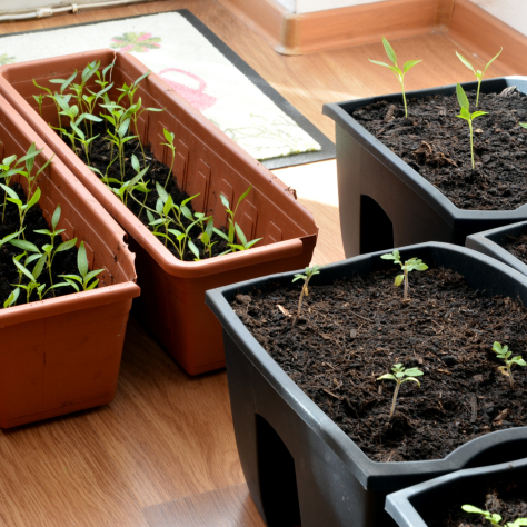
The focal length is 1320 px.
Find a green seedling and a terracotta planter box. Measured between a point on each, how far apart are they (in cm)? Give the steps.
Green seedling: at (468, 116), depth: about 139.4 cm
Terracotta planter box: at (18, 335), depth: about 130.1 cm
Difference across the image: about 51.8 cm
Depth difference = 139.4 - 130.1 = 9.3 cm
Total distance = sqrt(difference across the image^2 + depth difference^2) = sqrt(51.8^2 + 9.3^2) = 52.6 cm
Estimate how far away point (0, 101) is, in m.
1.631
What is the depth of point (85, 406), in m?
1.407
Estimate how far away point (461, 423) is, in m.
1.113
